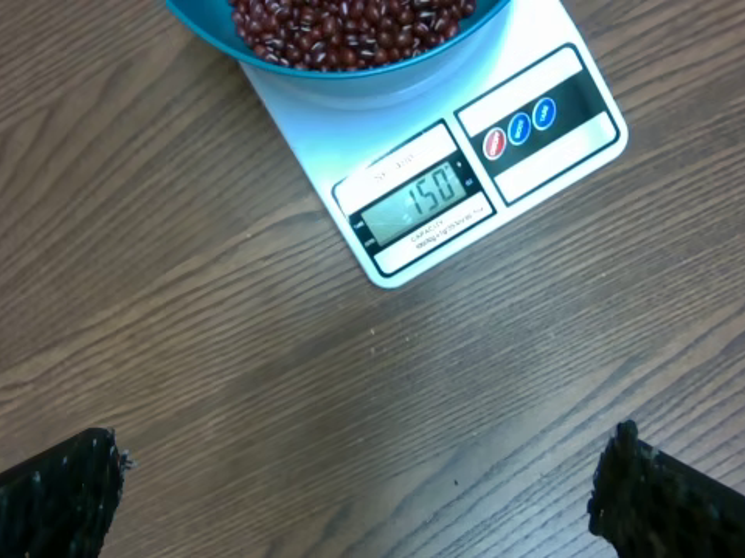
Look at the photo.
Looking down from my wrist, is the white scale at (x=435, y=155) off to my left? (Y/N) N
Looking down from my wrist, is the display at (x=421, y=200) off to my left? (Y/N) N
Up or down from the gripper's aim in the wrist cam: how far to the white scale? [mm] 17 millimetres up
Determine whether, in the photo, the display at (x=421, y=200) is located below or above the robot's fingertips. above
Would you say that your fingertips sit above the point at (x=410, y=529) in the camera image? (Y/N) Y
